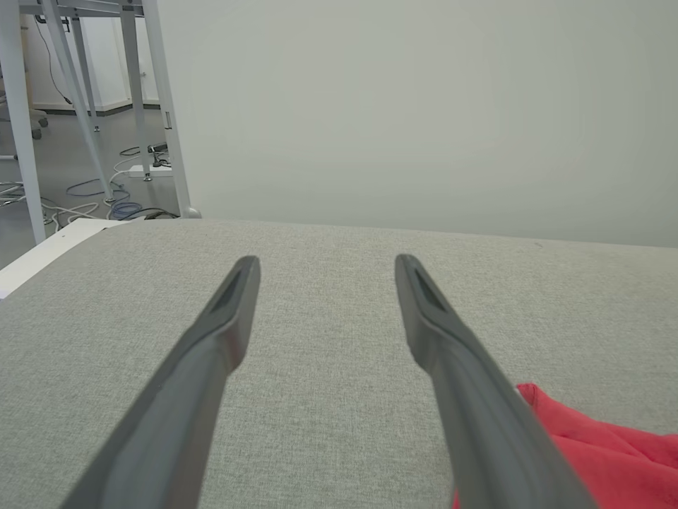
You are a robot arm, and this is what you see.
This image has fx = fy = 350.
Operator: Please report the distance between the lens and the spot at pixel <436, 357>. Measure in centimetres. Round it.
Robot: 8 centimetres
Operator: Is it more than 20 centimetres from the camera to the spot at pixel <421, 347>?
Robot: no
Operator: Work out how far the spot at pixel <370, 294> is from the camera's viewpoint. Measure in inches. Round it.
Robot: 14 inches
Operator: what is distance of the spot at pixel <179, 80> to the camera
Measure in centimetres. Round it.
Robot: 62 centimetres
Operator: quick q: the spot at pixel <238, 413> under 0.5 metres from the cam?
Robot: yes
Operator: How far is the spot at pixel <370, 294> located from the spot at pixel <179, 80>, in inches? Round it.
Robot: 23 inches
